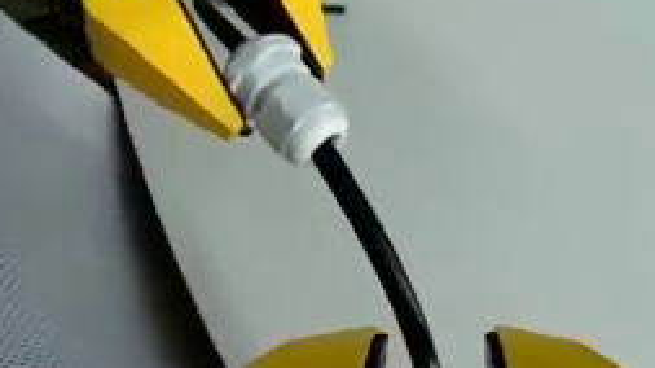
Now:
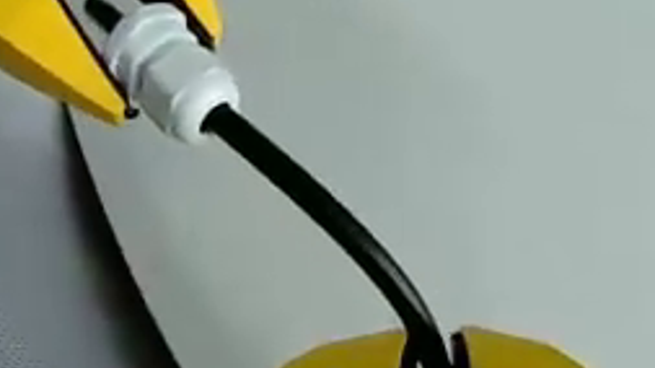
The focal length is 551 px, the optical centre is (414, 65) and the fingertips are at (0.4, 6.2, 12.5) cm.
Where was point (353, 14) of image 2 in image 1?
[409, 49]
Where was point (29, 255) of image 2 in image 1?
[77, 237]
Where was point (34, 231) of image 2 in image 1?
[81, 217]
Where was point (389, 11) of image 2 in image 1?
[443, 50]
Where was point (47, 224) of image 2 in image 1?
[94, 210]
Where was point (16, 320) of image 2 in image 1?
[62, 298]
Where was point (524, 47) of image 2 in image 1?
[564, 97]
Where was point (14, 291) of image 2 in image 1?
[61, 270]
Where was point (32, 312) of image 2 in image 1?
[77, 292]
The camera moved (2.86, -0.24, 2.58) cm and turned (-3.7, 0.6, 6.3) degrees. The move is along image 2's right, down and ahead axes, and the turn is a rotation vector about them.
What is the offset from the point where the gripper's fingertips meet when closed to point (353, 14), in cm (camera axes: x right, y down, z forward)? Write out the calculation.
In image 1: (409, 49)
Lens distortion: small
With the camera's turn undone = (409, 49) rotated by (3.7, -0.6, -6.3) degrees = (400, 14)
Disparity in x = 400 - 353 = 47 px
Pixels from centre = 400 - 414 = -14 px
Depth = (focal length × move right - pixels from centre × move ahead) / disparity = (551 × 2.86 - (-14) × 2.58) / 47 = (1575.86 - (-36.12)) / 47 = 1611.98 / 47 = 34.3 cm
Right of the camera = (x - centre x) × depth / focal length = (353 - 414) × 34.3 / 551 = -3.8 cm
Down from the camera = (y - centre y) × depth / focal length = (14 - 65) × 34.3 / 551 = -3.2 cm
From the fingertips = (right, down, depth) - fingertips = (-3.8, -3.2, 34.3) - (0.4, 6.2, 12.5) = (-4.2, -9.4, 21.8) cm
Between the fingers? no
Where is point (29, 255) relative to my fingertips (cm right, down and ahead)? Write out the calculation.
In image 1: (77, 237)
Lens distortion: too large to triangulate
Depth ≈ 22.2 cm
Right of the camera ≈ -20.0 cm
Down from the camera ≈ 9.9 cm
From the fingertips = (right, down, depth) - fingertips = (-20.0, 9.9, 22.2) - (0.4, 6.2, 12.5) = (-20.4, 3.7, 9.7) cm
Between the fingers? no
